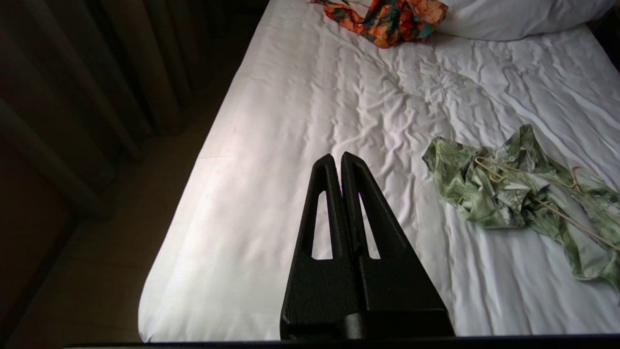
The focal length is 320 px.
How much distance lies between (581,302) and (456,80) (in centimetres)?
62.8

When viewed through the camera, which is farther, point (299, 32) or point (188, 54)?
point (188, 54)

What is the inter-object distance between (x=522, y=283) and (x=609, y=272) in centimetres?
14.4

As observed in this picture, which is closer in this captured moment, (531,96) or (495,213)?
(495,213)

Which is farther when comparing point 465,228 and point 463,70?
point 463,70

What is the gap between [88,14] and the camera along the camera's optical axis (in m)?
0.870

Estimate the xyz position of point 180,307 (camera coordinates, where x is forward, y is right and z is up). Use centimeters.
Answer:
(52.1, -21.5, -21.6)

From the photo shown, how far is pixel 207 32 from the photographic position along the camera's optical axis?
180.6 cm

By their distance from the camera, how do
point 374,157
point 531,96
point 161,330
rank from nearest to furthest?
point 161,330
point 374,157
point 531,96

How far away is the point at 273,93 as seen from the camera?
83.8 cm

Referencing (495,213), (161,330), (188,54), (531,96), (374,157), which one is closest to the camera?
(161,330)

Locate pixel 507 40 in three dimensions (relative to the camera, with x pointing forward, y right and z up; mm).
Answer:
(1047, 673, 468)

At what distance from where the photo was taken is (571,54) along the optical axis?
100.9 cm

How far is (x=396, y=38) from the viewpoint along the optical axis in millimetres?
992

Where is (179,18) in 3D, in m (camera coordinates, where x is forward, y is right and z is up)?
(1.401, -0.581, 0.723)

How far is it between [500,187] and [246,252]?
52.0 cm

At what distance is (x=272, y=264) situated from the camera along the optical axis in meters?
0.572

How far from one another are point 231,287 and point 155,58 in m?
1.002

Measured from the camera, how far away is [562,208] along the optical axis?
617 millimetres

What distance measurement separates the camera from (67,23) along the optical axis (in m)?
0.830

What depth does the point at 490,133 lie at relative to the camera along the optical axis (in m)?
0.794

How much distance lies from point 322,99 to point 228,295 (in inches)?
21.35

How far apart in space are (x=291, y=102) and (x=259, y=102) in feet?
0.273
